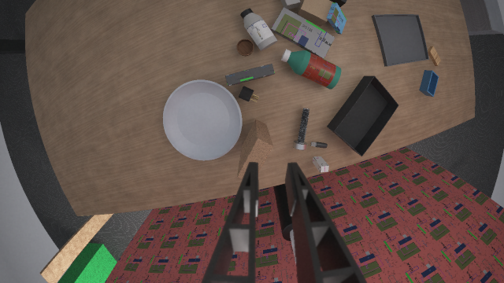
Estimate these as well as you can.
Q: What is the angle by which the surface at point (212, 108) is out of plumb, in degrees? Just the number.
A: 90
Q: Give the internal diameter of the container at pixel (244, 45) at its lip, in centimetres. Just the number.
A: 4
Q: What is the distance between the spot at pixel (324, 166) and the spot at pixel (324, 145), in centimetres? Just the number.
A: 7
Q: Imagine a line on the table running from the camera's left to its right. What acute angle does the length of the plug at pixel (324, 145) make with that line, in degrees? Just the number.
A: 7
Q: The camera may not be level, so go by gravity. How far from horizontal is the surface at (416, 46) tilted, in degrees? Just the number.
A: 0
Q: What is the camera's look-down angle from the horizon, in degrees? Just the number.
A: 73
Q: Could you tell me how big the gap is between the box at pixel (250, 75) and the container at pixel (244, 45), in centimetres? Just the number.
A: 4
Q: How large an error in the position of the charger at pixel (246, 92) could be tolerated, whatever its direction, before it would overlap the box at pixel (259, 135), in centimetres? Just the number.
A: 5
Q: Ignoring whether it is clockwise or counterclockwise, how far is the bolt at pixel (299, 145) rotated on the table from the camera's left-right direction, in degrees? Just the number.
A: 84
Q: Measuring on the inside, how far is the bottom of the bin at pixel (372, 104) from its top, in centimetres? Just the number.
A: 5
